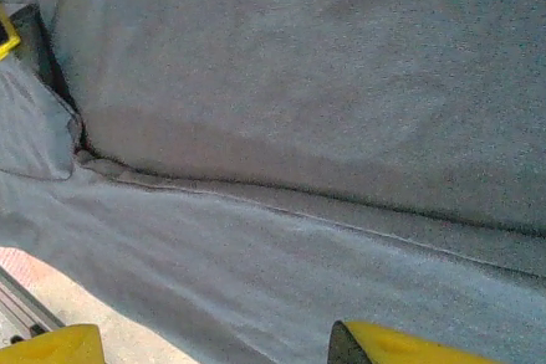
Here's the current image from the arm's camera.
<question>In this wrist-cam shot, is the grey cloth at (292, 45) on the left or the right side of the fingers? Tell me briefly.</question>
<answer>Right, no doubt.</answer>
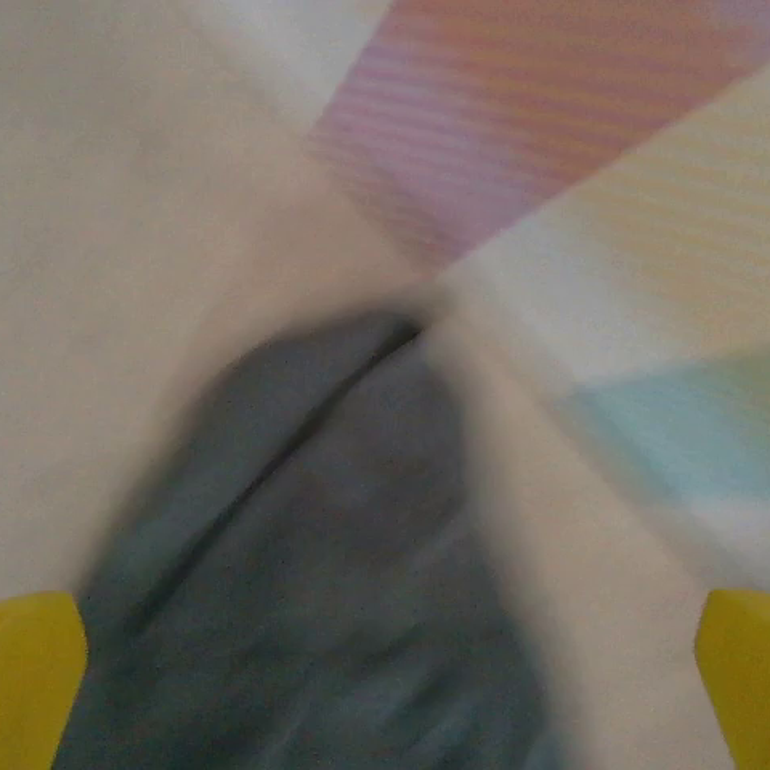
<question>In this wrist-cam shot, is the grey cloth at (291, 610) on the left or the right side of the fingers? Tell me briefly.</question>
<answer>Left, no doubt.</answer>
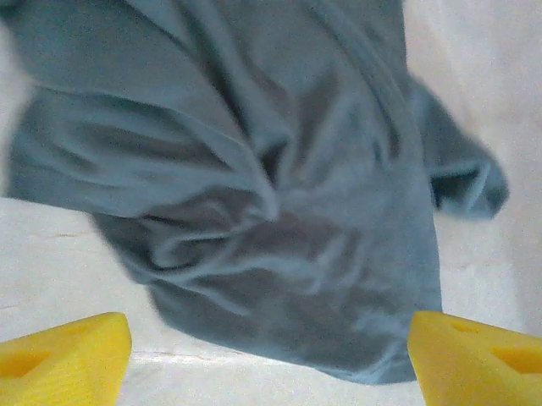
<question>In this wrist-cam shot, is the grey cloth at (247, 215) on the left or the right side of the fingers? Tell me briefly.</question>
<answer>Left, no doubt.</answer>
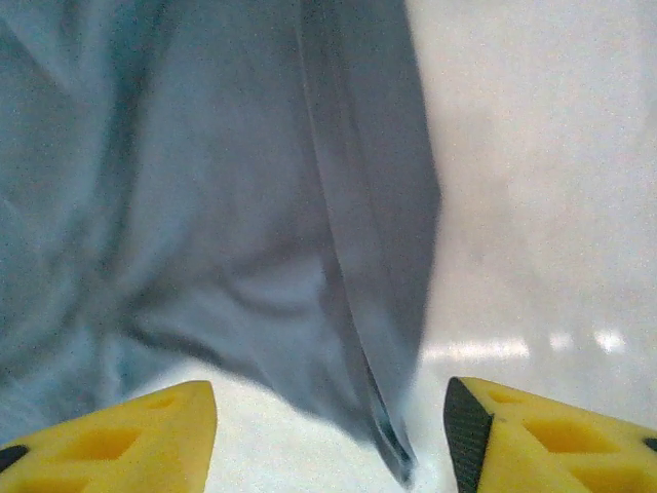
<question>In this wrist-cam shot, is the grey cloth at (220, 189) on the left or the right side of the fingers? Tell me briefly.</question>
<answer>Left, no doubt.</answer>
